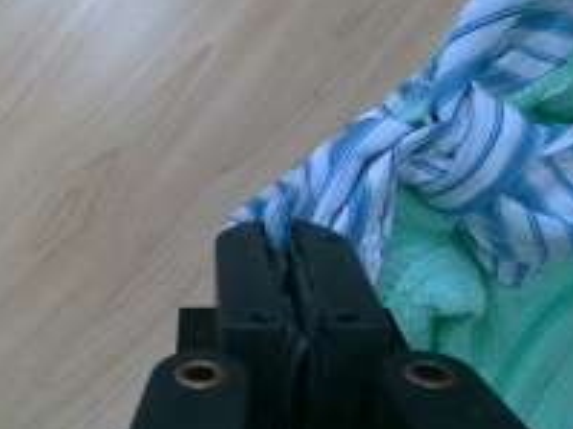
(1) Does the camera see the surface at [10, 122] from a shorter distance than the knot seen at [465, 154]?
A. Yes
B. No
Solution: B. No
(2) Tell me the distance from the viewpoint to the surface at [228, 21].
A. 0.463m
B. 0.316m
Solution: B. 0.316m
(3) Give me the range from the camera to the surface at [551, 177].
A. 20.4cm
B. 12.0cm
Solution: B. 12.0cm
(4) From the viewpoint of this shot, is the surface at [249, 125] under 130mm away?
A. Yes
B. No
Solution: B. No
